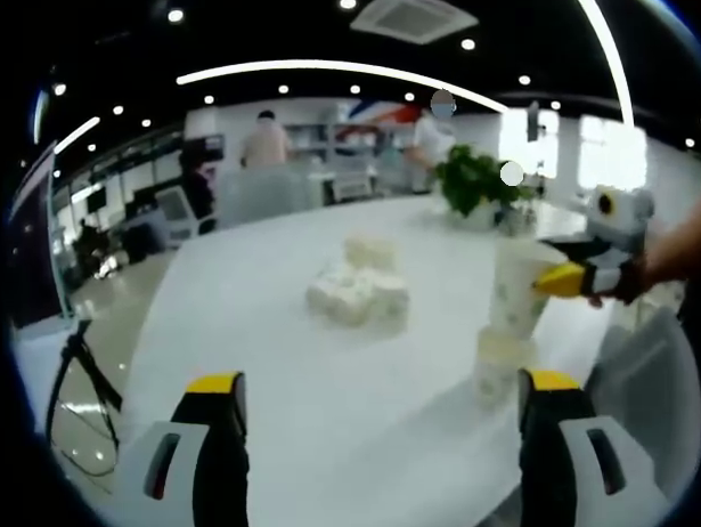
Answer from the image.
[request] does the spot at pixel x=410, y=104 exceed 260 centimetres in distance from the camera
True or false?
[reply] True
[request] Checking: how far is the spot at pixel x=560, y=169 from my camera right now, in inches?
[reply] 135.8 inches, roughly.
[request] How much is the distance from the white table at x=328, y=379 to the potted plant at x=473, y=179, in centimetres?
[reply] That's roughly 69.8 centimetres.
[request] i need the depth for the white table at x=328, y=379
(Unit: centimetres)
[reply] Looks like 29.0 centimetres.
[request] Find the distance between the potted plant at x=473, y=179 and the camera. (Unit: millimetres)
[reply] Estimated at 666 millimetres.
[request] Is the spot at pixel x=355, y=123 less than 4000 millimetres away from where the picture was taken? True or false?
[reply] False
